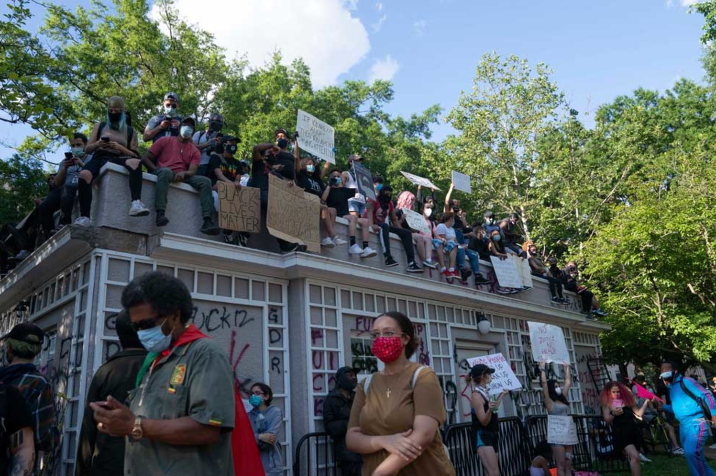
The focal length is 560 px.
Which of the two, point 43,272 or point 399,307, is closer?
point 43,272

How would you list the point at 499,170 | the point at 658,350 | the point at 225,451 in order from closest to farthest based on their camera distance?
the point at 225,451, the point at 658,350, the point at 499,170

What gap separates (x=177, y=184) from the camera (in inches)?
312

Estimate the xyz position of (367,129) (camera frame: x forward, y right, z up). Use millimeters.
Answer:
(29231, 503, 5701)

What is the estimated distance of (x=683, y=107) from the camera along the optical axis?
113ft

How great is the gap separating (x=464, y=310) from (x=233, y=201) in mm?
6366

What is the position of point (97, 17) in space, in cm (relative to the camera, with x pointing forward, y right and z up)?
(2623, -1225, 1037)

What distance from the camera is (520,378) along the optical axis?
1365 cm

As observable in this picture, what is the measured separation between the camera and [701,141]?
2840cm

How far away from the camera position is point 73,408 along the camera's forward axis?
672 cm

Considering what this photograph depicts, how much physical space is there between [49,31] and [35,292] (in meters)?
20.6

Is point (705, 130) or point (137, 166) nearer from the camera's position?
point (137, 166)

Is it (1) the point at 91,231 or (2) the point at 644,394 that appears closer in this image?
(1) the point at 91,231

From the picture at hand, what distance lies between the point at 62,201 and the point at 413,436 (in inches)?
273

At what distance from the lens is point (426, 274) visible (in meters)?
12.1

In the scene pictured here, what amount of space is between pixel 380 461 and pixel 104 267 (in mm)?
4872

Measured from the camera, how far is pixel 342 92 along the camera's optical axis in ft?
106

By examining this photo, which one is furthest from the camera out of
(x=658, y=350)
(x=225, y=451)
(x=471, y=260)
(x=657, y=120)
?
(x=657, y=120)

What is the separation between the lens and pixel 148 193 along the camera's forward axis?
24.9ft

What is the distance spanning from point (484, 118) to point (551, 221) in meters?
6.04

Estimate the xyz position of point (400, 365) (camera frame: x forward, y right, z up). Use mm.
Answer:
(3596, 274, -821)

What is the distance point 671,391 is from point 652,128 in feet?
92.4

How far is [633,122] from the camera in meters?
28.8
